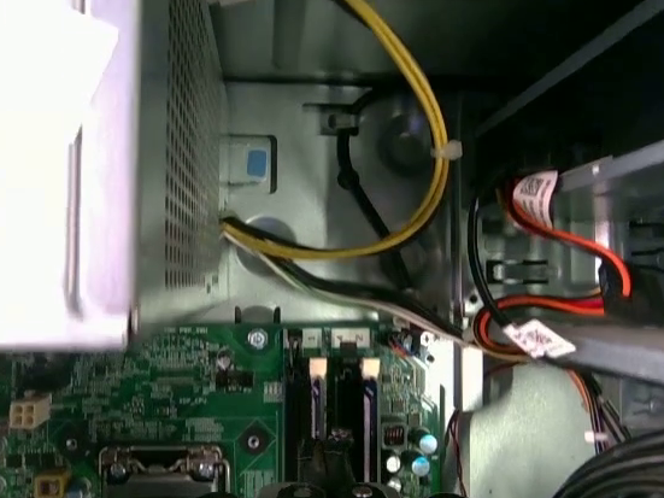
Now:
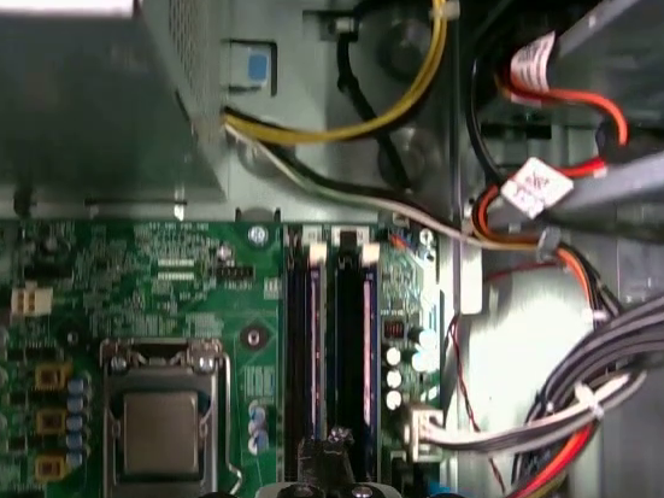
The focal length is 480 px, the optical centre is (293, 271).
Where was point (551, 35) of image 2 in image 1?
[554, 173]
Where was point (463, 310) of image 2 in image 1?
[463, 408]
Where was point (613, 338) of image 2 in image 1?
[614, 471]
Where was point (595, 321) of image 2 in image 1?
[597, 442]
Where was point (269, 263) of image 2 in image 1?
[268, 367]
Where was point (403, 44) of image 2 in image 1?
[404, 136]
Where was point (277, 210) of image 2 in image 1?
[277, 309]
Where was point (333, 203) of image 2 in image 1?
[333, 301]
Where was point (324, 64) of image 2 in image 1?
[324, 157]
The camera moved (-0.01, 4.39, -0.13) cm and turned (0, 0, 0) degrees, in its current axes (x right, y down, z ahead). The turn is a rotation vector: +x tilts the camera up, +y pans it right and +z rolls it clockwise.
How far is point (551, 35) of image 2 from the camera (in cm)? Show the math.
Same point in image 1: (554, 173)
Lens distortion: small
Corrected for the turn = (554, 173) rotated by (0, 0, 0) degrees = (554, 173)
Disparity in y = 173 − 35 = 138 px
Pixels from centre = 173 − 271 = -98 px
Depth = (focal length × move down − pixels from centre × move ahead) / disparity = (480 × 4.39 − (-98) × (-0.13)) / 138 = (2107.2 − 12.74) / 138 = 2094.46 / 138 = 15.2 cm
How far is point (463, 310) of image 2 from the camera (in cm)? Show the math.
Same point in image 1: (463, 408)
Lens distortion: small
Corrected for the turn = (463, 408) rotated by (0, 0, 0) degrees = (463, 408)
Disparity in y = 408 − 310 = 98 px
Pixels from centre = 408 − 271 = 137 px
Depth = (focal length × move down − pixels from centre × move ahead) / disparity = (480 × 4.39 − 137 × (-0.13)) / 98 = (2107.2 − (-17.81)) / 98 = 2125.01 / 98 = 21.7 cm
